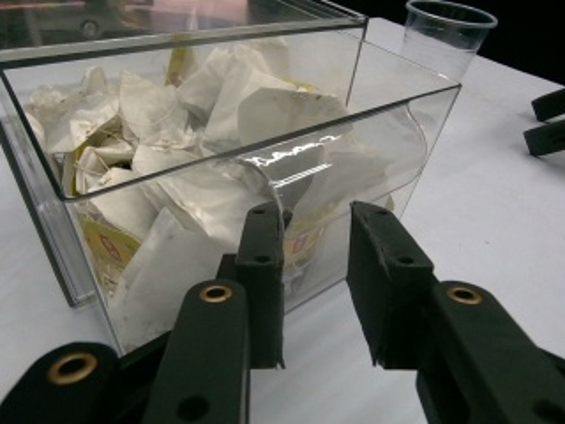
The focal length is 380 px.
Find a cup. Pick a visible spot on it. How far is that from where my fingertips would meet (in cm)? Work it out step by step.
Where the fingertips would meet: at (311, 237), depth ~ 11.4 cm
Cup: at (445, 27), depth ~ 28.7 cm
Forward = object depth - fingertip depth = 28.7 - 11.4 = 17.3 cm
Right of the fingertips ~ 11.6 cm
Down from the fingertips ~ -14.7 cm
Straight-line distance = sqrt(forward**2 + right**2 + down**2) = sqrt(17.3**2 + 11.6**2 + (-14.7)**2) = 25.5 cm
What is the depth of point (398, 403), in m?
0.157
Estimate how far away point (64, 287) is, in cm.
16.4
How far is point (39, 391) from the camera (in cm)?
5.0
